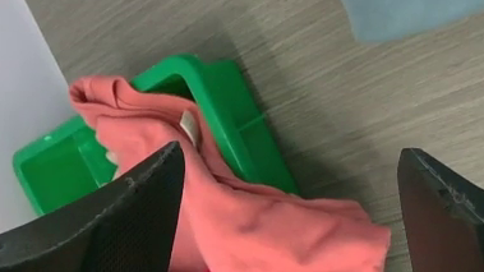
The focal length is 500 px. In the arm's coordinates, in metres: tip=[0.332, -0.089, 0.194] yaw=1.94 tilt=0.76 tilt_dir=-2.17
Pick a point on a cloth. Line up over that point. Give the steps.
Cloth: pixel (298, 262)
Going straight down, the gripper lands at: (437, 52)
Offset right in the picture ~ -0.052 m
Offset up in the picture ~ -0.115 m
Picture right, in the arm's axes = (cos(yaw), sin(yaw)) = (cos(1.94), sin(1.94)) = (-0.361, 0.933)
Picture up, in the arm's axes = (-sin(yaw), cos(yaw)) = (-0.933, -0.361)
Move = offset right * picture right + offset up * picture up = -0.052 * (-0.361, 0.933) + (-0.115) * (-0.933, -0.361) = (0.126, -0.007) m
Goal = tip + move = (0.332, -0.089) + (0.126, -0.007) = (0.458, -0.096) m
Distance to move = sqrt(0.126**2 + (-0.007)**2) = 0.126 m
Lined up before the move (within 0.02 m)? 0.126 >= 0.02, so no
